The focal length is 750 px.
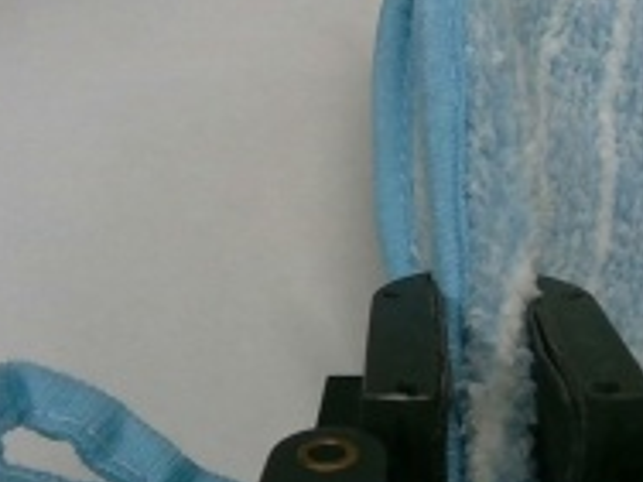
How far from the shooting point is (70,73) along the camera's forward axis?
0.208m

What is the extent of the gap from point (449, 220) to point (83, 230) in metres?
0.103

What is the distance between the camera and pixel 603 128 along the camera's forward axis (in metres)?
0.134

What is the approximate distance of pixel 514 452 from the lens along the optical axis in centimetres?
8.5

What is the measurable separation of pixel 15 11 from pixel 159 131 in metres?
0.070

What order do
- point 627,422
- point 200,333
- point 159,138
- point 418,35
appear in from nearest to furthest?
point 627,422 → point 418,35 → point 200,333 → point 159,138

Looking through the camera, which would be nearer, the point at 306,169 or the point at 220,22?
the point at 306,169

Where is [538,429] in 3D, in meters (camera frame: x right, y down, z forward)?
(0.025, 0.022, 0.084)

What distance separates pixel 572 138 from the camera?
13.3 centimetres

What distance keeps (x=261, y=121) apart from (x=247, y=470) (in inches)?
3.37

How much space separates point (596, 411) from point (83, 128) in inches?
6.27

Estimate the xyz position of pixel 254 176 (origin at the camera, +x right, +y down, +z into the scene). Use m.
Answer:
(-0.015, -0.015, 0.177)

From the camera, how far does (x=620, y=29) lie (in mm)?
145

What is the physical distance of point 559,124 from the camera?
5.30 inches

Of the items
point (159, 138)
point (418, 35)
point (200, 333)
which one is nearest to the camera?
point (418, 35)

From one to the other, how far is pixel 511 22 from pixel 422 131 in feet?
0.122

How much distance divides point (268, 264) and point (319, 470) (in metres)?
0.100

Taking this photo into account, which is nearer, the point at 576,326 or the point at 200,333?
the point at 576,326

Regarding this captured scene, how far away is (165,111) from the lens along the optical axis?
0.634 feet

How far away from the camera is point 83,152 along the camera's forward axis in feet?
0.626

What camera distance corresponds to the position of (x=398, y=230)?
0.387 ft

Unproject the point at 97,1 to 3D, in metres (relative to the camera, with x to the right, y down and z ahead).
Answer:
(-0.062, -0.067, 0.222)
